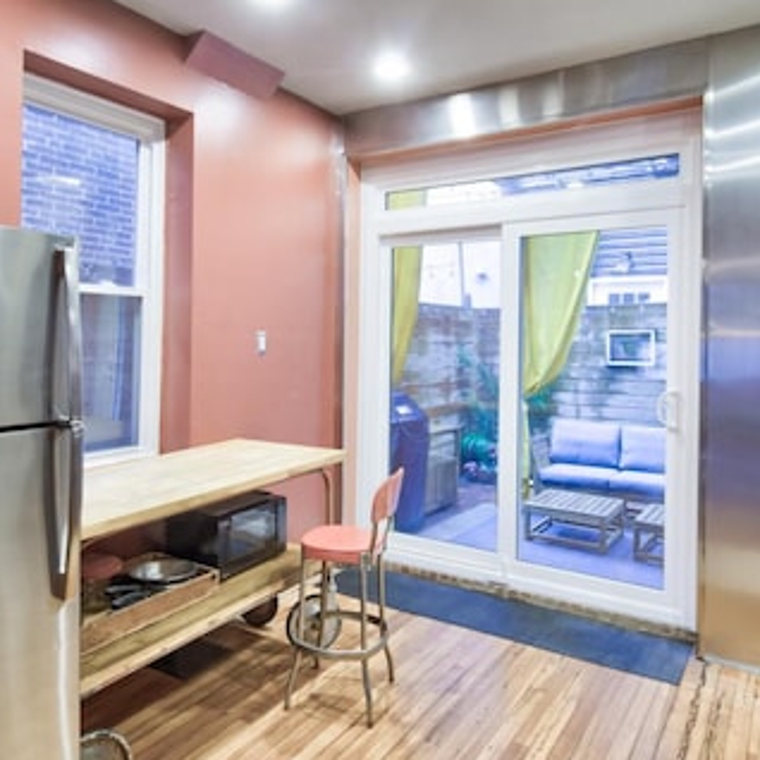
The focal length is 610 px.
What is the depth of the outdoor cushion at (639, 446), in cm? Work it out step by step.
Endpoints: (642, 425), (642, 472)
Real size ~ 24.2 cm
Size in the image = 472 - 425 = 47 px
Depth = focal length * real size / size in the image = 610 * 24.2 / 47 = 314.1 cm
